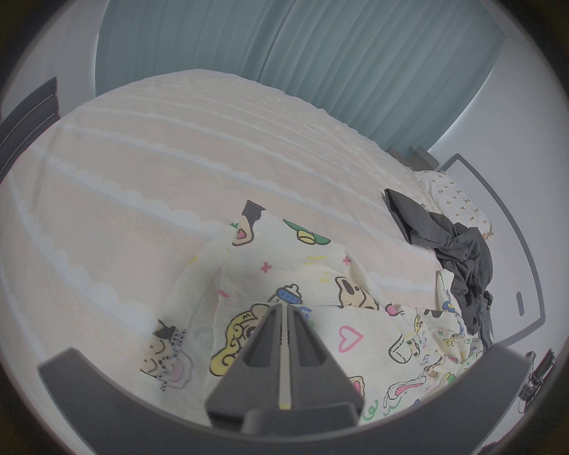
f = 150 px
Taking depth into account, the surface at (384, 104) and the surface at (273, 194) are 55.4 inches apart.
Given the surface at (280, 287) and the surface at (376, 248), the farther one from the lens is the surface at (376, 248).
From the lens, the surface at (385, 147) is about 48.5 inches away.
The surface at (280, 287) and the surface at (288, 170) sit about 6.1 inches from each other.
From where the picture was taken, the surface at (288, 170) is about 7.9 inches away.
Comparing the surface at (384, 104) with the surface at (273, 194), the object at greater depth is the surface at (384, 104).
The distance from the camera to the surface at (297, 123) is 14.1 inches.
The 3D distance between the surface at (376, 248) and the surface at (385, 147) comes to 62.7 inches.
